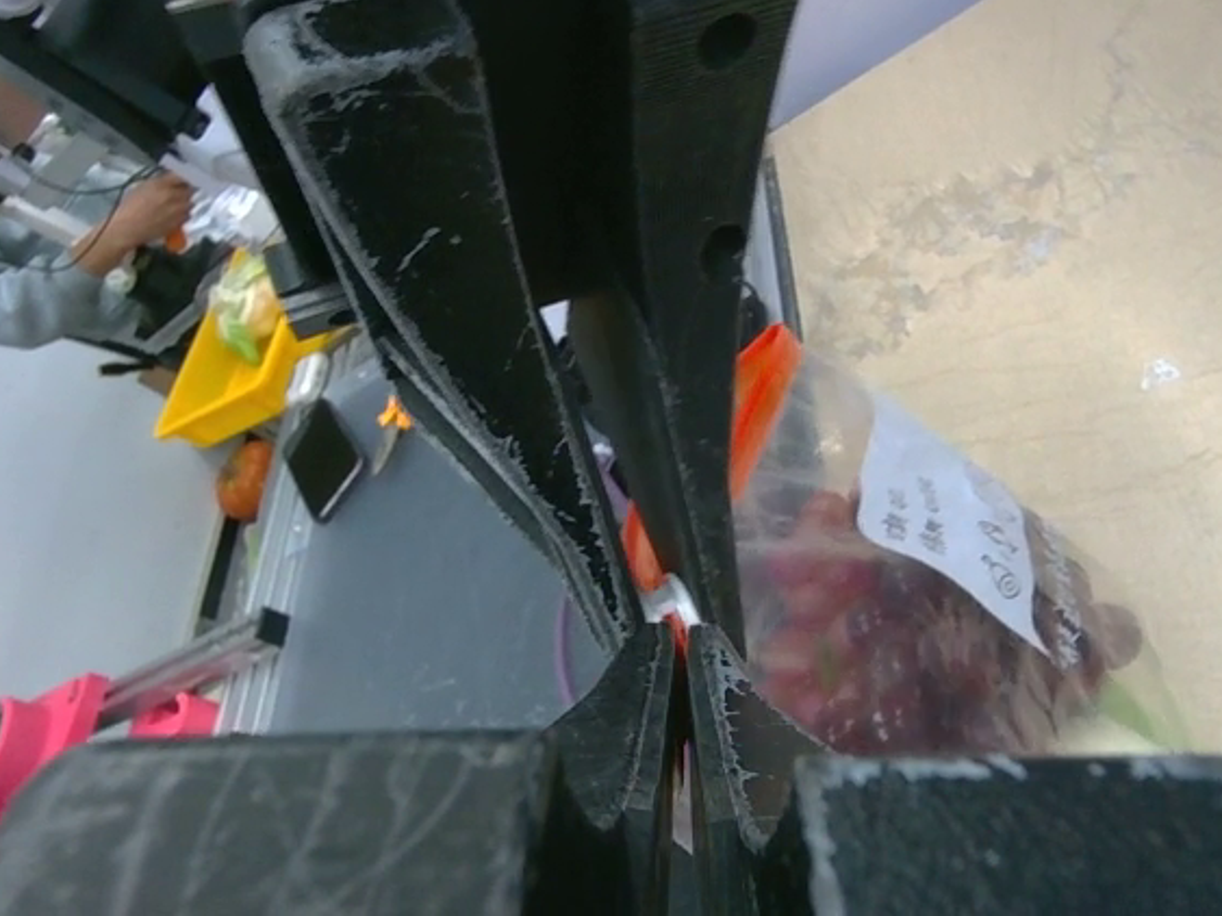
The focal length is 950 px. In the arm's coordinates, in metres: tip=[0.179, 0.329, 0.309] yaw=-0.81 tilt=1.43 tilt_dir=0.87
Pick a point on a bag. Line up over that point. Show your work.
Bag: pixel (945, 643)
Spot straight below the gripper: (1171, 910)
Error right in the image ≈ 0.000 m
Error up in the image ≈ 0.038 m
Image right, in the arm's axes = (cos(yaw), sin(yaw)) = (cos(-0.81), sin(-0.81)) = (0.689, -0.724)
Image up, in the arm's axes = (-sin(yaw), cos(yaw)) = (0.724, 0.689)
Move = error right × image right + error up × image up = 0.000 × (0.689, -0.724) + 0.038 × (0.724, 0.689) = (0.028, 0.026) m
Target = tip + move = (0.179, 0.329) + (0.028, 0.026) = (0.207, 0.355) m
Distance to move = √(0.028² + 0.026²) = 0.038 m
Lined up to begin with (within 0.02 m)? 0.038 ≥ 0.02, so no
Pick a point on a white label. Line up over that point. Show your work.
White label: pixel (938, 513)
Spot straight below the gripper: (1171, 910)
Error right in the image ≈ 0.007 m, ignoring height (the point only appears left of the landing spot because of the viewpoint)
Error up in the image ≈ 0.070 m
Image right, in the arm's axes = (cos(yaw), sin(yaw)) = (cos(-0.81), sin(-0.81)) = (0.689, -0.724)
Image up, in the arm's axes = (-sin(yaw), cos(yaw)) = (0.724, 0.689)
Move = error right × image right + error up × image up = 0.007 × (0.689, -0.724) + 0.070 × (0.724, 0.689) = (0.056, 0.043) m
Target = tip + move = (0.179, 0.329) + (0.056, 0.043) = (0.235, 0.372) m
Distance to move = √(0.056² + 0.043²) = 0.071 m
Lined up to begin with (within 0.02 m)? 0.071 ≥ 0.02, so no
